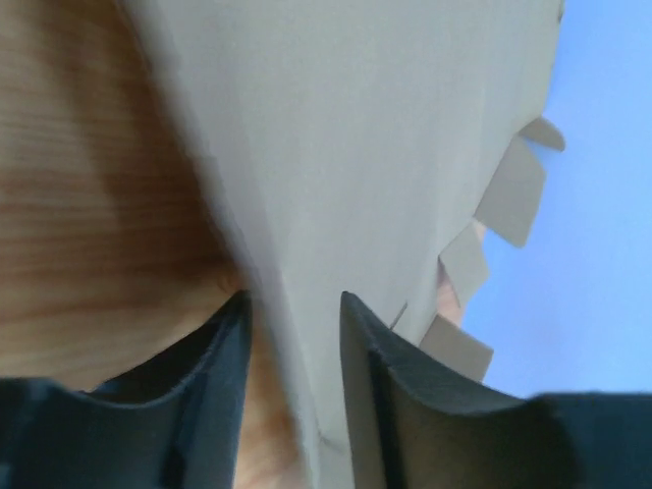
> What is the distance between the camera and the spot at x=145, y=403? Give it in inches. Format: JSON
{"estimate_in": 1.5}
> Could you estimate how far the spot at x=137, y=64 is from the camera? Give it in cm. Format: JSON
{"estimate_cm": 10.7}
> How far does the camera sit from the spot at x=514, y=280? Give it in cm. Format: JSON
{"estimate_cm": 55.9}
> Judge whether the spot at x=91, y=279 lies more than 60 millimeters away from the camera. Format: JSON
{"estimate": true}
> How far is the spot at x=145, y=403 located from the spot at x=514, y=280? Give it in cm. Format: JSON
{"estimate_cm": 57.8}
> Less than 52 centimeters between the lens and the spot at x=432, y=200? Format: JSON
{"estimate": true}
